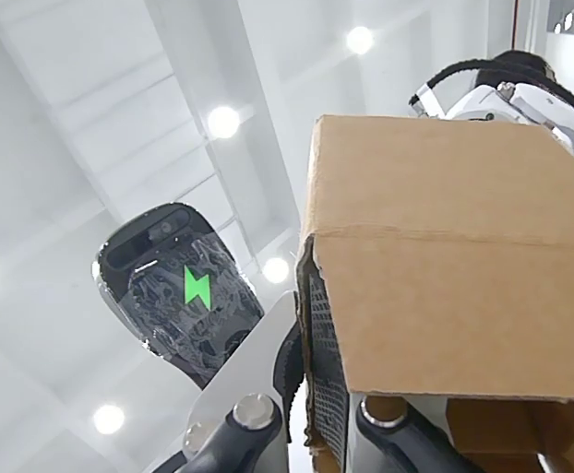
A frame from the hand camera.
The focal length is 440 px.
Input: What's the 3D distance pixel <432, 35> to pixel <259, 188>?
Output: approximately 295.1 cm
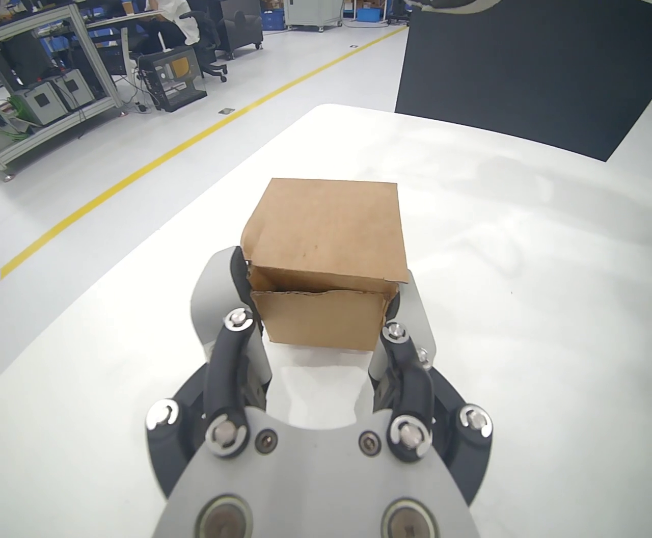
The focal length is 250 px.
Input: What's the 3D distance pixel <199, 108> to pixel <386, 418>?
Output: approximately 298.0 cm
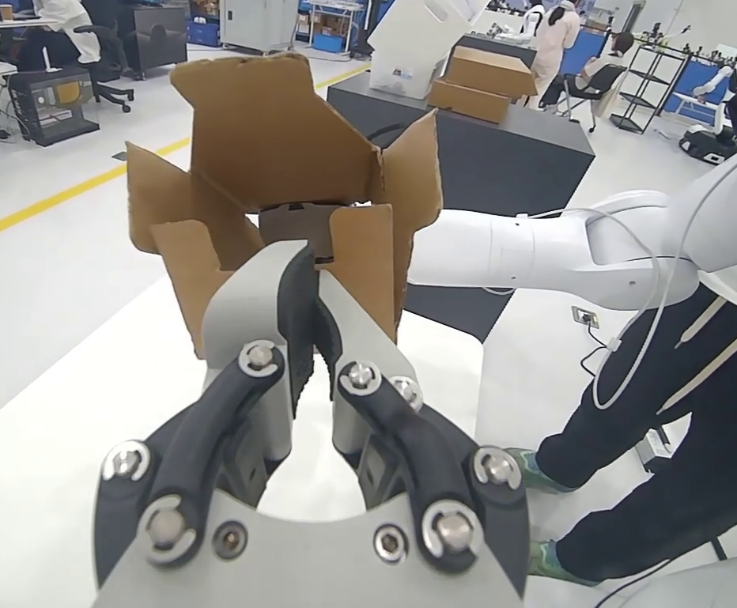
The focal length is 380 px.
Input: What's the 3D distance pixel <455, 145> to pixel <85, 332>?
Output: approximately 143.5 cm
